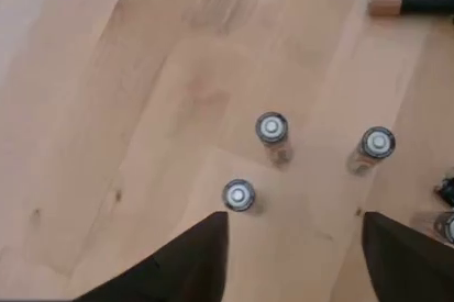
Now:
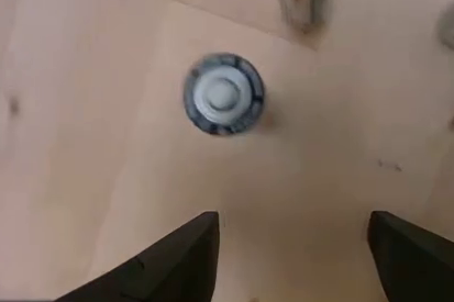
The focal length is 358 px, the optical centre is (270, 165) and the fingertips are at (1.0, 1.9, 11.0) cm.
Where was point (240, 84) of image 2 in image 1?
[245, 191]
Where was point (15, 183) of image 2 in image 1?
[111, 239]
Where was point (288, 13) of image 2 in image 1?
[269, 157]
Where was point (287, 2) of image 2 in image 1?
[268, 154]
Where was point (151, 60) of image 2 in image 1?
[198, 174]
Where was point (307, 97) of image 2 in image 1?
[279, 196]
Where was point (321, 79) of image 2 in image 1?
[286, 187]
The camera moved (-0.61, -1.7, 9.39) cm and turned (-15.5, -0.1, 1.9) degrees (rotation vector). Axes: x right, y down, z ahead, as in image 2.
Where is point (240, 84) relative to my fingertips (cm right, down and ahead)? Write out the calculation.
Match in image 1: (245, 191)
Lens distortion: small
Without the rotation = (245, 191) rotated by (15.5, 0.1, -1.9) degrees = (244, 94)
Shift in y = 94 − 84 = 10 px
Pixels from centre = 94 − 165 = -71 px
Depth = (focal length × move down − pixels from centre × move ahead) / shift = (358 × (-1.7) − (-71) × 9.39) / 10 = (-608.6 − (-666.69)) / 10 = 58.09 / 10 = 5.8 cm
Right of the camera = (x − centre x) × depth / focal length = (240 − 270) × 5.8 / 358 = -0.5 cm
Down from the camera = (y − centre y) × depth / focal length = (84 − 165) × 5.8 / 358 = -1.3 cm
Offset = (right, down, depth) − fingertips = (-0.5, -1.3, 5.8) − (1.0, 1.9, 11.0) = (-1.5, -3.2, -5.2) cm
Between the fingers? no
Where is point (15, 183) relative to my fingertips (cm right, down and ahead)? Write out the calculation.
Match in image 1: (111, 239)
Lens distortion: small
Without the rotation = (111, 239) rotated by (15.5, 0.1, -1.9) degrees = (116, 146)
Shift in x = 116 − 15 = 101 px
Pixels from centre = 116 − 270 = -154 px
Depth = (focal length × move right − pixels from centre × move ahead) / shift = (358 × (-0.61) − (-154) × 9.39) / 101 = (-218.38 − (-1446.06)) / 101 = 1227.68 / 101 = 12.2 cm
Right of the camera = (x − centre x) × depth / focal length = (15 − 270) × 12.2 / 358 = -8.7 cm
Down from the camera = (y − centre y) × depth / focal length = (183 − 165) × 12.2 / 358 = 0.6 cm
Offset = (right, down, depth) − fingertips = (-8.7, 0.6, 12.2) − (1.0, 1.9, 11.0) = (-9.7, -1.3, 1.2) cm
Between the fingers? no
